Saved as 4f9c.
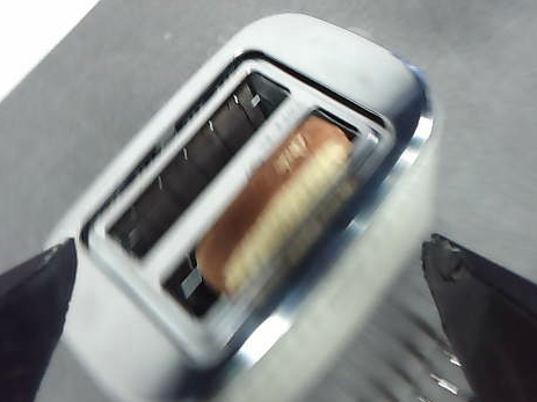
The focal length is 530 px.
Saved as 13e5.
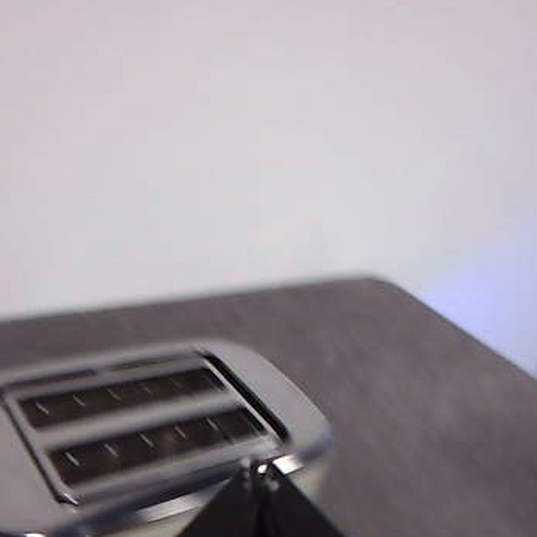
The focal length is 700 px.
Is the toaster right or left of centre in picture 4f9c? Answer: right
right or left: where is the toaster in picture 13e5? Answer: left
